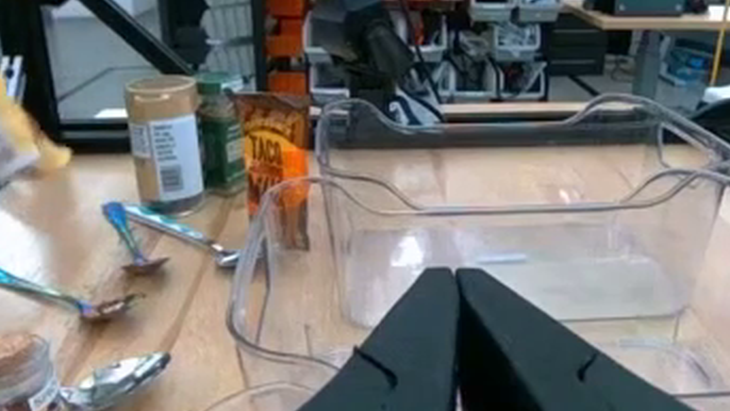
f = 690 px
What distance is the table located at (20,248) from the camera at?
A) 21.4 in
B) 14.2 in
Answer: A)
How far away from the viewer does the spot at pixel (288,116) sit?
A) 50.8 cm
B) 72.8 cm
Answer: A)
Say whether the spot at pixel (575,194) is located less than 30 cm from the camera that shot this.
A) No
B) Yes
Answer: A)
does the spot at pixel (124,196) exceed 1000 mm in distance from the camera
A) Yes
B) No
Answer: B)
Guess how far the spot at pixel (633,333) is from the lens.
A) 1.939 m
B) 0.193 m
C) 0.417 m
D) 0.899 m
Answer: C)
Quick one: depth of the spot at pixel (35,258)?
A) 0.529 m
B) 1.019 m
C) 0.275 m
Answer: A)
